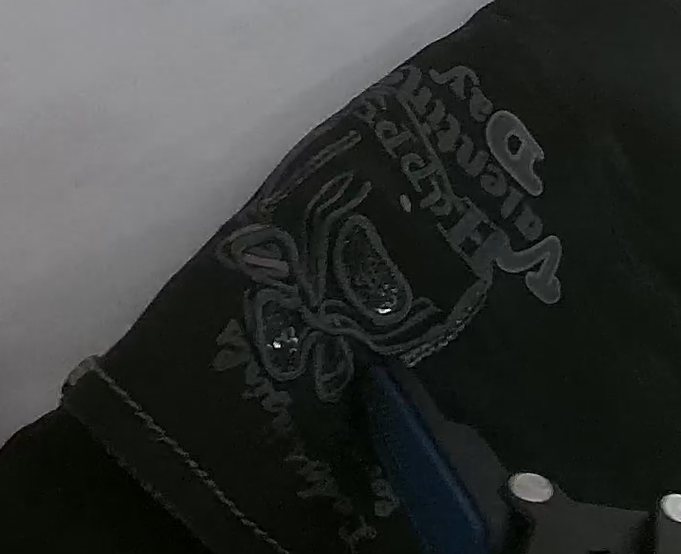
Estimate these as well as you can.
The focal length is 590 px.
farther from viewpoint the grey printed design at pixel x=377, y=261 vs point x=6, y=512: the grey printed design at pixel x=377, y=261
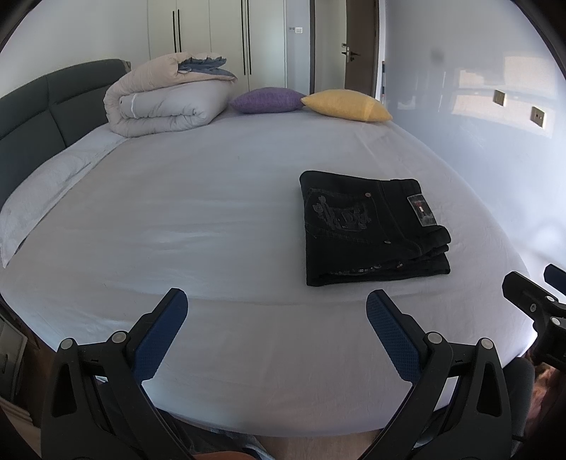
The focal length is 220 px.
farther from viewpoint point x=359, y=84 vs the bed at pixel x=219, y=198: point x=359, y=84
